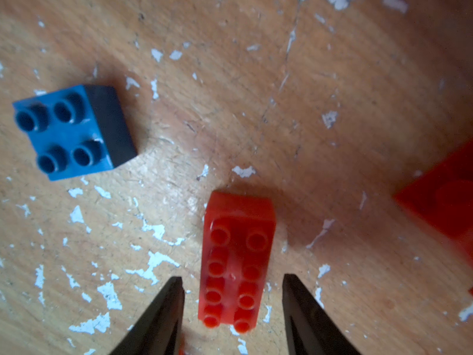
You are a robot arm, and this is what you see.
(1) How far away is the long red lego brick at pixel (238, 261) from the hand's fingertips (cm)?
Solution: approx 1.6 cm
